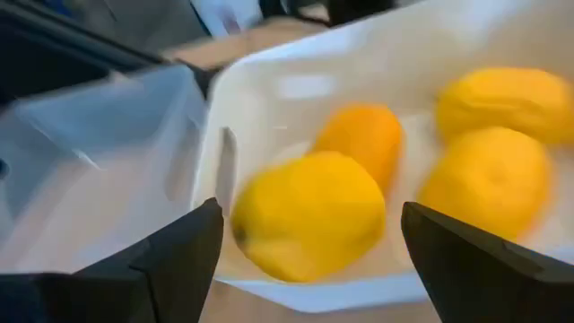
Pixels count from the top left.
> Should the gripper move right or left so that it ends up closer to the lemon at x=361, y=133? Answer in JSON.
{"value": "right"}
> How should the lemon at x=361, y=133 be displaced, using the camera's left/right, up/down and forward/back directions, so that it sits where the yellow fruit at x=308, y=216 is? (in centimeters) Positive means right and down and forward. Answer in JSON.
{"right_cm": -3.2, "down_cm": 3.9, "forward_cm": -3.6}
